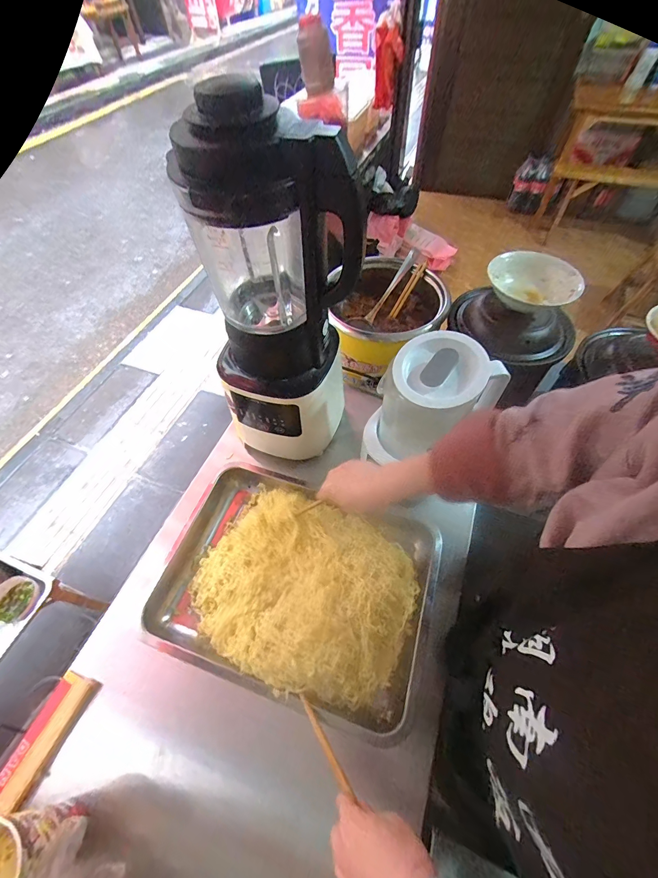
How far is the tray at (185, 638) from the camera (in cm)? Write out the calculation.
Edges: (179, 543), (423, 649)
Real size ≈ 39.5 cm
Size in the image = sqrt((423 - 179)^2 + (649 - 543)^2) = 266 px
Focal length ≈ 350 px
Depth = focal length * real size / size in the image = 350 * 39.5 / 266 = 52.0 cm
